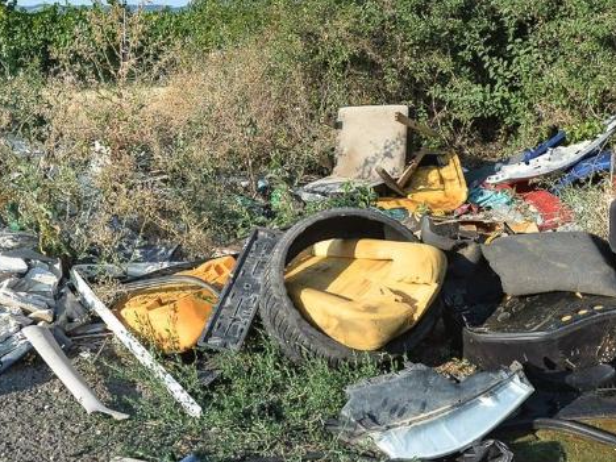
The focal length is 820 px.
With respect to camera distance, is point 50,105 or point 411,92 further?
point 411,92

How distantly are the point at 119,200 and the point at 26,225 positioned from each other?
623 millimetres

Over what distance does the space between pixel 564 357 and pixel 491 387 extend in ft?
2.10

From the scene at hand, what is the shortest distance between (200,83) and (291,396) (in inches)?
191

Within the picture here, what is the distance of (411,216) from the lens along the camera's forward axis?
5.95 meters

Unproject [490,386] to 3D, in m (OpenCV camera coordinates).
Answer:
(0.76, 0.65, 3.48)

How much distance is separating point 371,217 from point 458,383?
1.28m

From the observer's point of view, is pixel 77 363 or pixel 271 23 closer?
pixel 77 363

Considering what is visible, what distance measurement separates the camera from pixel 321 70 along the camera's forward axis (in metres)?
8.64

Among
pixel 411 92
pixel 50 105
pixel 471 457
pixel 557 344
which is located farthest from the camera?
pixel 411 92

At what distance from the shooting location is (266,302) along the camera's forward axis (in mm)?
4085

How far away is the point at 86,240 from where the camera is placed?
5218 millimetres

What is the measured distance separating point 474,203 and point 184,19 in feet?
44.2

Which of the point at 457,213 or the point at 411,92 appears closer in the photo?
the point at 457,213

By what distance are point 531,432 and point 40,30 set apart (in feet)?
63.8

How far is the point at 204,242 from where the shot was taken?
5690 millimetres

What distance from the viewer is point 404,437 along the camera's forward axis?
3.38 m

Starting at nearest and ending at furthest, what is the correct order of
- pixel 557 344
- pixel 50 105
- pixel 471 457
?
1. pixel 471 457
2. pixel 557 344
3. pixel 50 105

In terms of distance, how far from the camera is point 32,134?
20.4ft

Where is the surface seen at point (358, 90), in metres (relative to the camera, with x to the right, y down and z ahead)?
(0.53, -1.48, 8.66)

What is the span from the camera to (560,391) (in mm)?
3918

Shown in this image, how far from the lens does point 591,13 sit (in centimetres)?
758

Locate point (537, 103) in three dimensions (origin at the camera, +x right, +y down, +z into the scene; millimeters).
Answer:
(2225, -1239, 8059)
